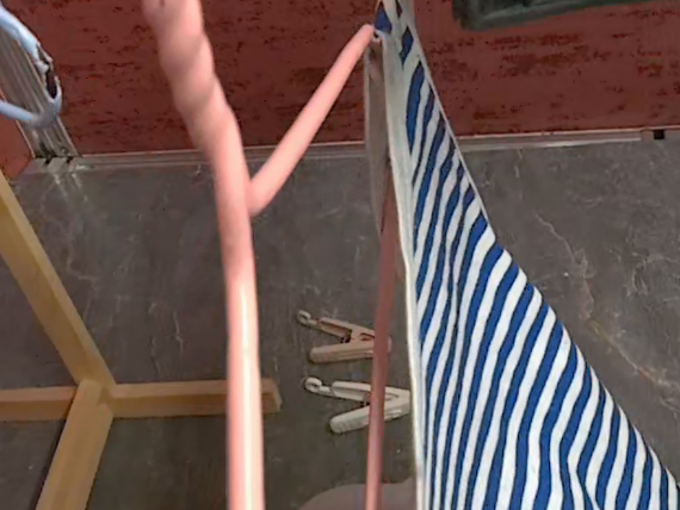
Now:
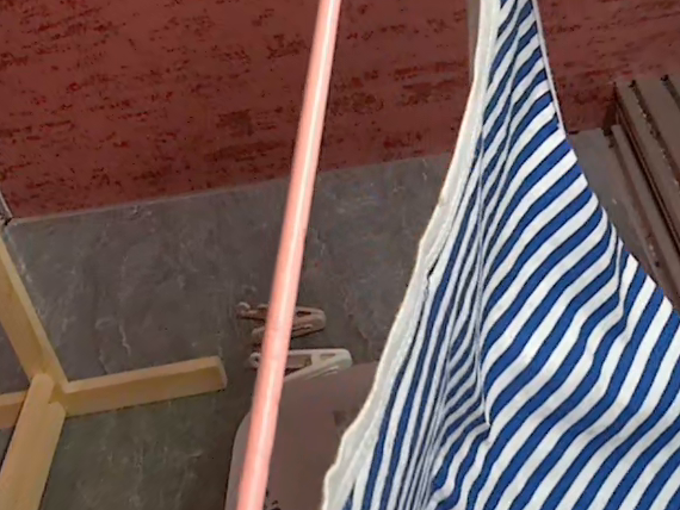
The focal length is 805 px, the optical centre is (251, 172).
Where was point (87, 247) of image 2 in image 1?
[146, 211]
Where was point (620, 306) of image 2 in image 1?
moved
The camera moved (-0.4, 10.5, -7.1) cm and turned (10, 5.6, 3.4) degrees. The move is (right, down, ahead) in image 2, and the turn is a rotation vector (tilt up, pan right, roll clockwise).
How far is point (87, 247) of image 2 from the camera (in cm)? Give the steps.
In image 1: (146, 211)
Lens distortion: small
Corrected for the turn = (146, 211) rotated by (-10, -5.6, -3.4) degrees = (68, 365)
Disparity in y = 365 - 247 = 118 px
Pixels from centre = 365 - 172 = 193 px
Depth = (focal length * move down - pixels from centre * move ahead) / disparity = (805 * 10.5 - 193 * (-7.1)) / 118 = (8452.5 - (-1370.3)) / 118 = 9822.8 / 118 = 83.2 cm
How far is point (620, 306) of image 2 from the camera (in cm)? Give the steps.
In image 1: it moved, so can't triangulate
Depth by eye: about 29.2 cm
